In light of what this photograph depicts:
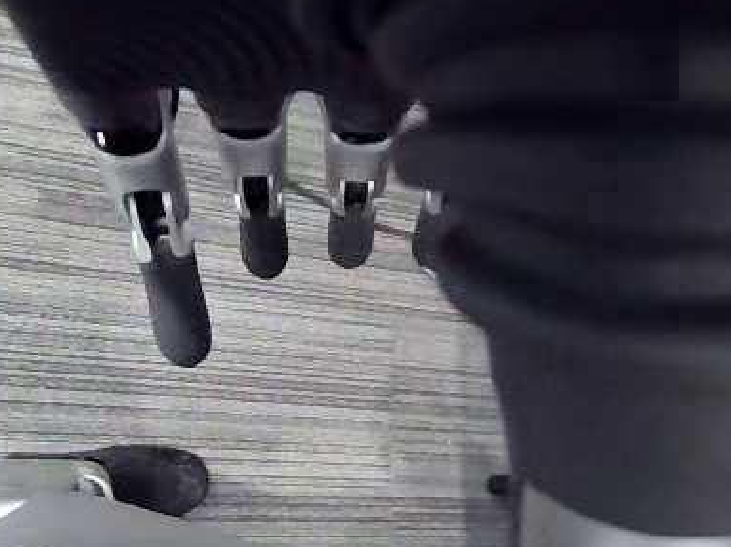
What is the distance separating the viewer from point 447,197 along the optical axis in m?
0.07

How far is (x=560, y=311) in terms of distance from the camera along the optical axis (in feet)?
0.21

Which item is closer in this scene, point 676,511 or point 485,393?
point 676,511

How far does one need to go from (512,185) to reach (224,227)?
55.4 cm

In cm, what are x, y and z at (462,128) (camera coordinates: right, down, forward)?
(1.1, -1.6, 6.8)

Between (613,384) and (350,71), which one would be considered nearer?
(613,384)

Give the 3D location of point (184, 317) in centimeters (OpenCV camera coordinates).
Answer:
(-4.8, 1.2, 15.0)

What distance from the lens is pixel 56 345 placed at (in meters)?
0.52

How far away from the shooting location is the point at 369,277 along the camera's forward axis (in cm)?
63.6

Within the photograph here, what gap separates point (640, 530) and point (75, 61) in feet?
0.32

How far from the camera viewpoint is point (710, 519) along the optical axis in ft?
0.22

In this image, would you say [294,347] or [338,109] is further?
[294,347]

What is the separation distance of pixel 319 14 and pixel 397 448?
558 millimetres

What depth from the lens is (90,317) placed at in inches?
20.79

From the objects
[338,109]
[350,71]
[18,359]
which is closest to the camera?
[350,71]

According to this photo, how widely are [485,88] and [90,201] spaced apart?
569 mm

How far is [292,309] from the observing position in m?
0.59

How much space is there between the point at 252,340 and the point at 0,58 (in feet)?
1.21

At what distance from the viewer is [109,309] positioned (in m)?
0.53

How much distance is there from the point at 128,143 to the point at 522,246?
85 millimetres

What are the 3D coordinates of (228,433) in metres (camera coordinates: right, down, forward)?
(-0.133, 0.155, 0.538)

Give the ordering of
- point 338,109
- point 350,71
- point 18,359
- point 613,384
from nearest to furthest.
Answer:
point 613,384, point 350,71, point 338,109, point 18,359

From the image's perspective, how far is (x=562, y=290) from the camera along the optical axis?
64 millimetres
